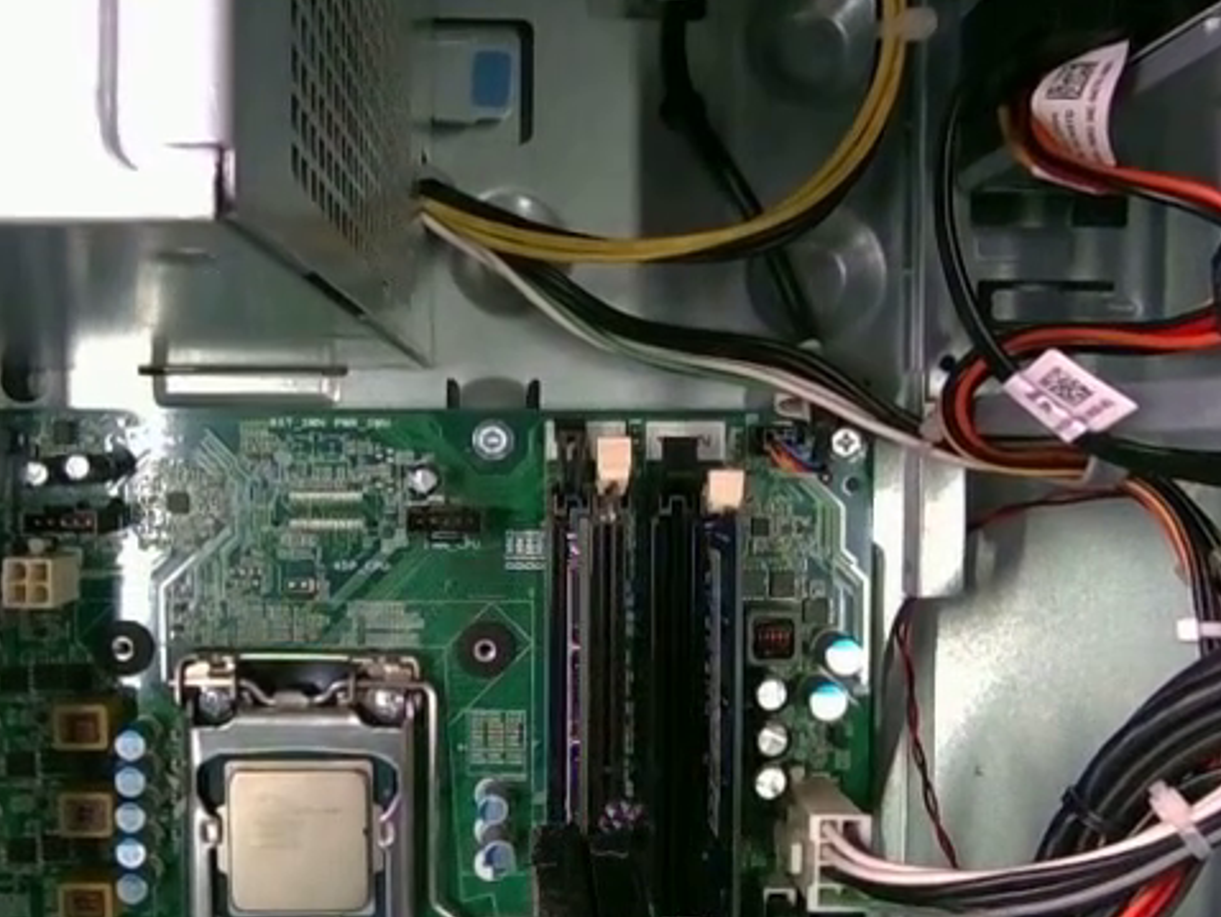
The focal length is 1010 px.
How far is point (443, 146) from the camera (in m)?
0.218
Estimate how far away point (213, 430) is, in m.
0.209
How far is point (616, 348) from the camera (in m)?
0.203
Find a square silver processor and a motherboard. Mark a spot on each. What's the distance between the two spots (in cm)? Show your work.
Square silver processor: at (297, 854), depth: about 20.6 cm
Motherboard: at (113, 711), depth: about 20.6 cm
Offset across the image: about 4.8 cm
Depth offset = 20.6 - 20.6 = 0.0 cm
Straight-line distance = sqrt(offset across the image^2 + depth offset^2) = sqrt(4.8^2 + 0.0^2) = 4.8 cm
